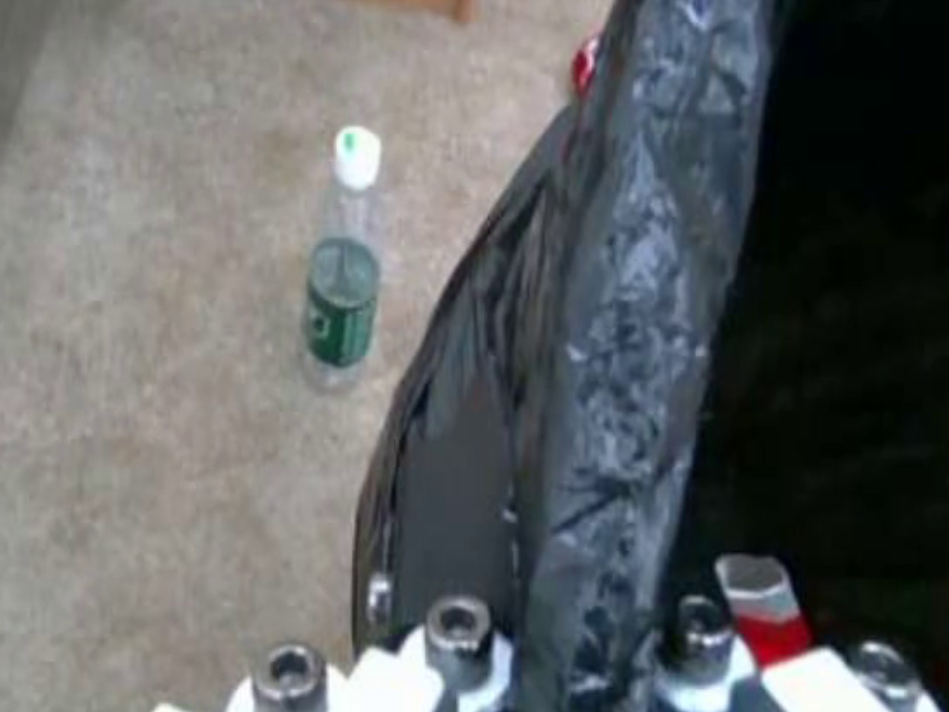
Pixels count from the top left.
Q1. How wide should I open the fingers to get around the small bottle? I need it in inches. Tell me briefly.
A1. 2.0 inches

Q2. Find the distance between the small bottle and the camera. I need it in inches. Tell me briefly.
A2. 25.6 inches or so.

